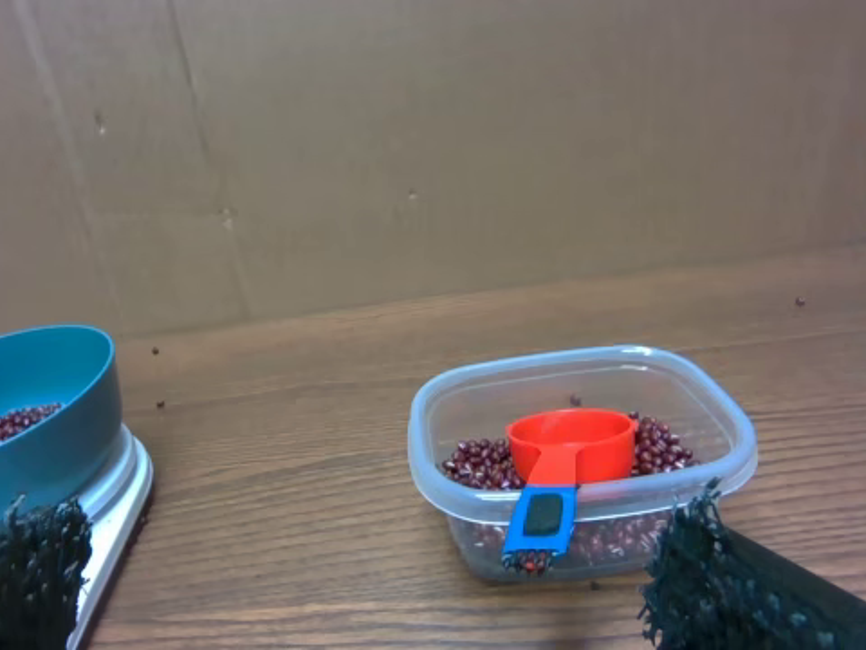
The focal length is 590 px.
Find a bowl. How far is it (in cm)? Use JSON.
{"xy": [625, 378], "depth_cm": 33.8}
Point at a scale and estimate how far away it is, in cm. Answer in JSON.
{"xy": [116, 493], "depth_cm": 36.1}
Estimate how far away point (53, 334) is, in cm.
41.9
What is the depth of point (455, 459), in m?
0.340
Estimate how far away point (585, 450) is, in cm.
27.1
